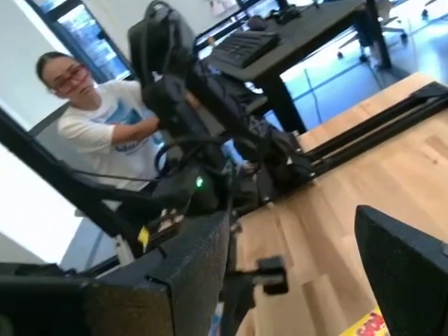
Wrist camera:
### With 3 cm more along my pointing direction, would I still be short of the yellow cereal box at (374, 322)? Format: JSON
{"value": true}

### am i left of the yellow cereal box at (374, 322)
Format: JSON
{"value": true}

